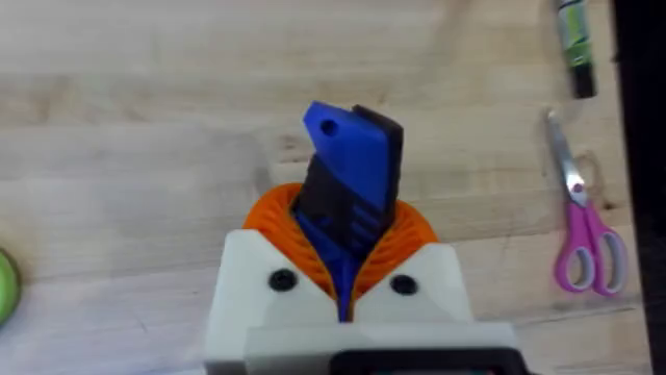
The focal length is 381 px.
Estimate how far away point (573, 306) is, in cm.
39.8
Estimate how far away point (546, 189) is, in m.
0.408
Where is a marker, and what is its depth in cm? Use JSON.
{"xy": [573, 42], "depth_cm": 41.2}
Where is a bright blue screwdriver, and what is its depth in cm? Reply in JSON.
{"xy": [352, 171], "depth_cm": 17.0}
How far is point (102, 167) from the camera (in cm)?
34.7
